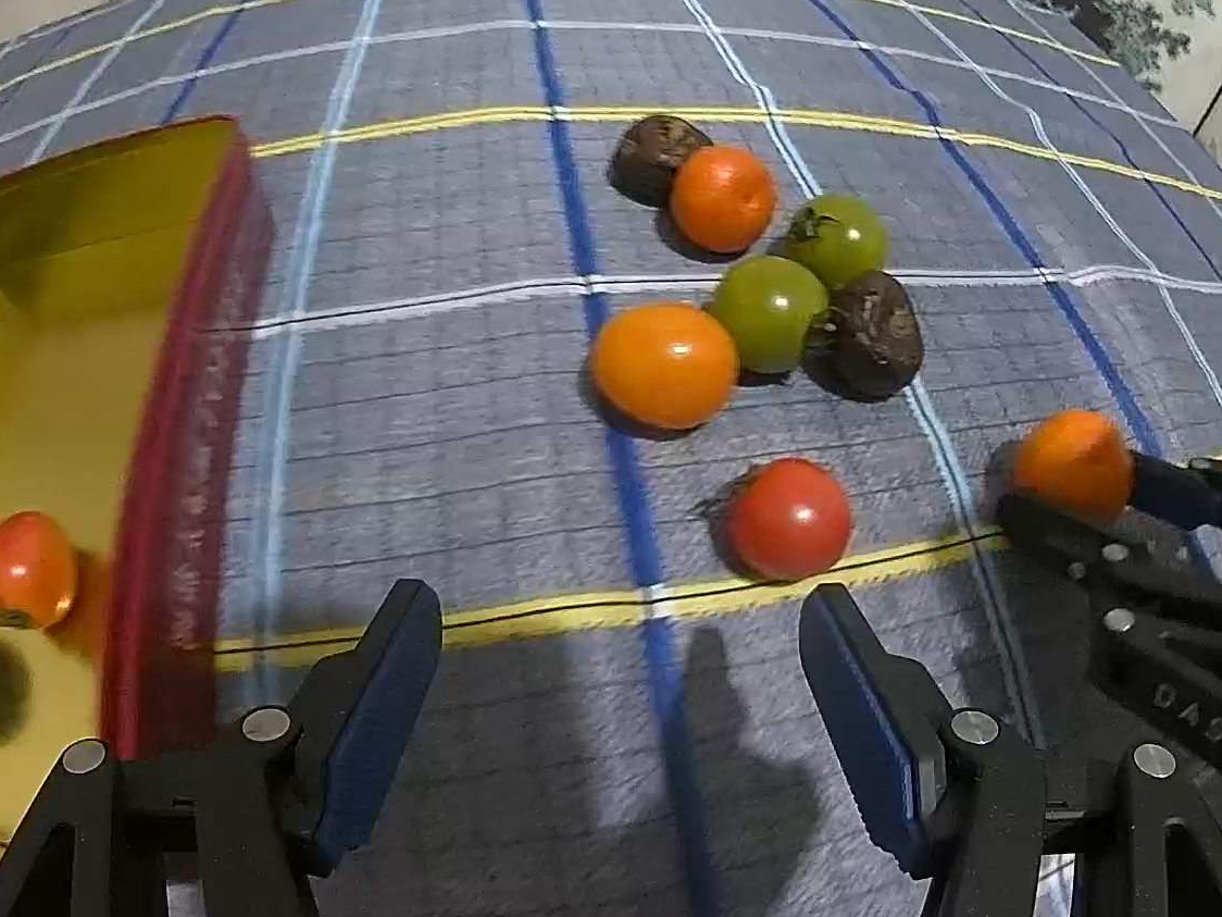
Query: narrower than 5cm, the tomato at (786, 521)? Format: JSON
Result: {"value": true}
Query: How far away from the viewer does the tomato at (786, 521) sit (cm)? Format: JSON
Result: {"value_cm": 15.4}
